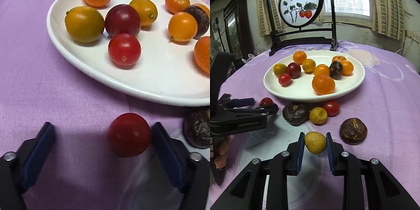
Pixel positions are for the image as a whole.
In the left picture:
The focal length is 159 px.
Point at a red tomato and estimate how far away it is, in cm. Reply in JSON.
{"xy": [128, 133], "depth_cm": 9.5}
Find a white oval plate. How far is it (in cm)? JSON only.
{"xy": [156, 82], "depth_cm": 13.7}
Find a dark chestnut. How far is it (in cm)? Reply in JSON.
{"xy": [207, 129], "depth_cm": 9.9}
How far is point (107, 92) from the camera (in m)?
0.139
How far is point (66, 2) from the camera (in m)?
0.189
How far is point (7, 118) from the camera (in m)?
0.120
